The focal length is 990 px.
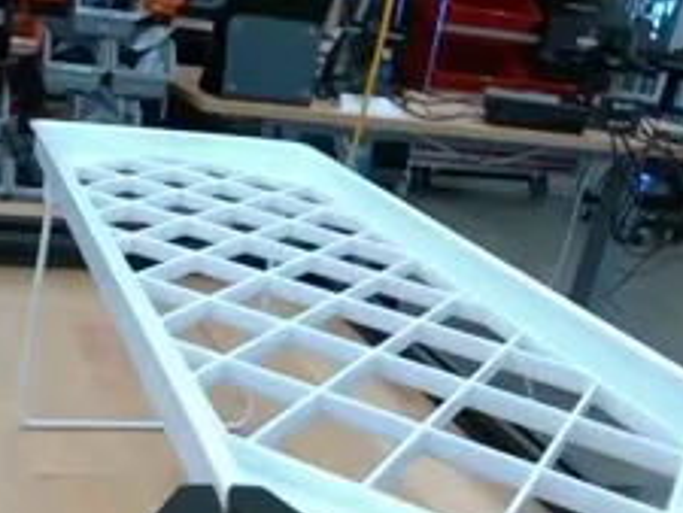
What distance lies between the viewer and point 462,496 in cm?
52.0

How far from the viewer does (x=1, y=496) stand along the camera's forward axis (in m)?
0.415

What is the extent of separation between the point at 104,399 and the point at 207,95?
1911mm

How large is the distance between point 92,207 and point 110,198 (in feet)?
0.098

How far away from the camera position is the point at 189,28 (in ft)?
7.965

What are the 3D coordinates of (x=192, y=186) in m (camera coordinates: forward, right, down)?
(0.411, -0.063, -0.029)

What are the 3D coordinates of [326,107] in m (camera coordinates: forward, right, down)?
(2.445, -0.052, -0.352)

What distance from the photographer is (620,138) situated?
9.311 ft

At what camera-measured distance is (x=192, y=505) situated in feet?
0.313

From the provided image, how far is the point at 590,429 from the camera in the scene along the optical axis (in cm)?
24.4

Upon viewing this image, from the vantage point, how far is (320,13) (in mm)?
2381

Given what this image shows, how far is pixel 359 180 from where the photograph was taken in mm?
440

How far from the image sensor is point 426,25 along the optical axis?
4.901 metres

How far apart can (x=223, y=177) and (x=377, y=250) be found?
0.104m

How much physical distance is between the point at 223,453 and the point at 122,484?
0.296 metres

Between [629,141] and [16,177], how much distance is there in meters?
1.601

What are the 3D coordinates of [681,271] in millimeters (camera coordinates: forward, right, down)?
(4816, 1461, 88)
